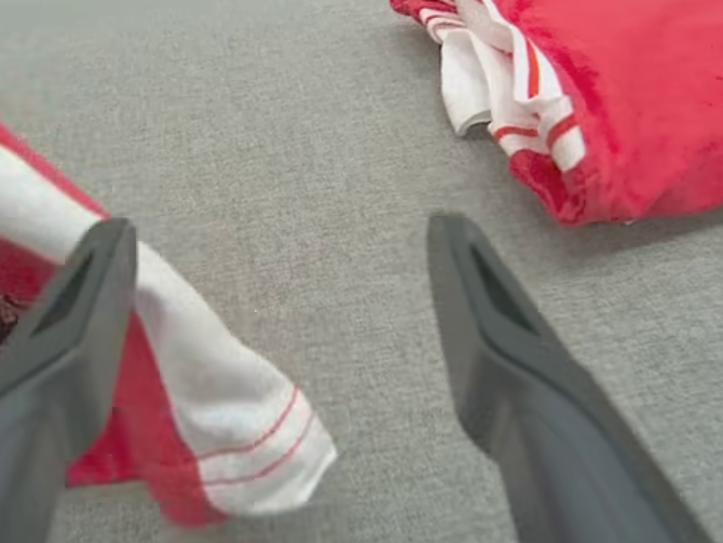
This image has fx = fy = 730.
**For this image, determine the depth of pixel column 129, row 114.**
About 0.300 meters from the camera.

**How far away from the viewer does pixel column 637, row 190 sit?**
0.217 meters from the camera.

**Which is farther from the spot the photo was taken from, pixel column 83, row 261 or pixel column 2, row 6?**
Pixel column 2, row 6, by depth.

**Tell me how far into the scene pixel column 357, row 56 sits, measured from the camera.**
It's roughly 0.331 meters from the lens.

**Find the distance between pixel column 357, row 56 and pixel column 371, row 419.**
Roughly 0.191 meters in a straight line.

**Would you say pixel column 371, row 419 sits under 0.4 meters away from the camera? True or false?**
True.

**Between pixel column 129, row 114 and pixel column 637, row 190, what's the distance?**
0.200 meters or so.

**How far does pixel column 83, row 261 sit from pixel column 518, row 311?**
Best guess: 0.055 meters.

